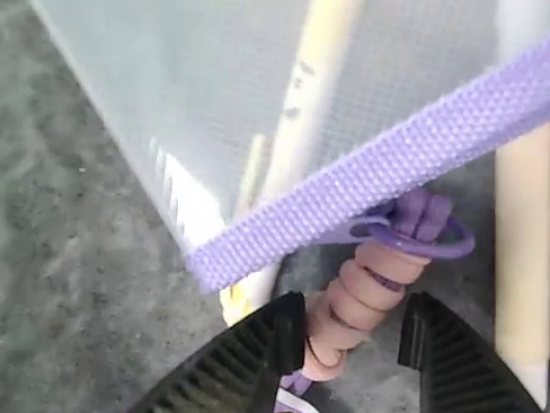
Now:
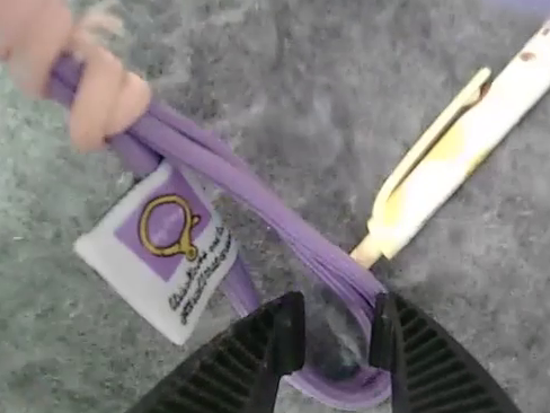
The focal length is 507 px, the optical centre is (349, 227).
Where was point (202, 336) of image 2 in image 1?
out of view
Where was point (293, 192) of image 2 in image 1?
[139, 301]
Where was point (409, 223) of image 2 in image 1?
[245, 295]
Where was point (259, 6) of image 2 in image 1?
[40, 146]
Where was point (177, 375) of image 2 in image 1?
on the gripper
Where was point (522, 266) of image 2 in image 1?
hidden
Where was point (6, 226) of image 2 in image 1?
out of view
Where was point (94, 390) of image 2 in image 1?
out of view
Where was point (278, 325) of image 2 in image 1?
on the gripper
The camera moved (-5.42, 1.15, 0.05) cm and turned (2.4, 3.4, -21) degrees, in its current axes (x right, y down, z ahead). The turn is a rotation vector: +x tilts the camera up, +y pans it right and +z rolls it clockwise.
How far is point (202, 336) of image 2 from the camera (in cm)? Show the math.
Same point in image 1: out of view, so can't triangulate
Depth by eye ≈ 14.0 cm
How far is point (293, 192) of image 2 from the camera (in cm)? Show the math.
Same point in image 1: (139, 301)
Lens distortion: small
Corrected for the turn = (139, 301) rotated by (-2.4, -3.4, 21) degrees = (85, 236)
Shift in x = 85 - 293 = -208 px
Pixels from centre = 85 - 349 = -264 px
Depth = (focal length * move right - pixels from centre * move ahead) / shift = (507 * (-5.42) - (-264) * 0.05) / (-208) = (-2747.94 - (-13.2)) / (-208) = -2734.74 / (-208) = 13.1 cm
